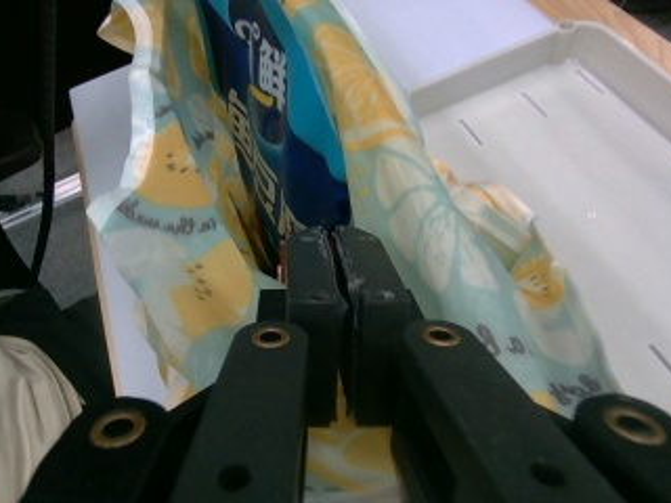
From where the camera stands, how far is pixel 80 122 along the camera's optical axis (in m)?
0.50

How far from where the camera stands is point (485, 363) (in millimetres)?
69

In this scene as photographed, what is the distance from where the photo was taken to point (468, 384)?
0.06m

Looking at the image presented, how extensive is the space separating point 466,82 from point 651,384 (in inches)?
10.80

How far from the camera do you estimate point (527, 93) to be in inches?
16.82

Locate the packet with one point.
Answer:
[279, 126]

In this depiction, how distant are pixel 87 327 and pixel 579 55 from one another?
1.755ft

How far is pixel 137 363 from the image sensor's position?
1.143 feet

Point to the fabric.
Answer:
(445, 210)

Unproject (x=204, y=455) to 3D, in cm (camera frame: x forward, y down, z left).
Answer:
(5.1, 2.3, 1.5)

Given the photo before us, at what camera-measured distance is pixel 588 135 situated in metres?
0.40

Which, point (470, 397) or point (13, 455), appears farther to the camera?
point (13, 455)

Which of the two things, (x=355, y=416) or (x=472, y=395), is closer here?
(x=472, y=395)

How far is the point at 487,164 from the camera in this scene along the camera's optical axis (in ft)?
1.29

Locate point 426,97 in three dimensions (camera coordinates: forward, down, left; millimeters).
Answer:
(410, -137, -80)

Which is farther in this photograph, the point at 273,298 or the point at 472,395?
the point at 273,298

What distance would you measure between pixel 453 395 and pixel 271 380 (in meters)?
0.03

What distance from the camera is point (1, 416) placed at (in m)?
0.33

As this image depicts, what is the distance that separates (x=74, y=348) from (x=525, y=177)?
434 millimetres
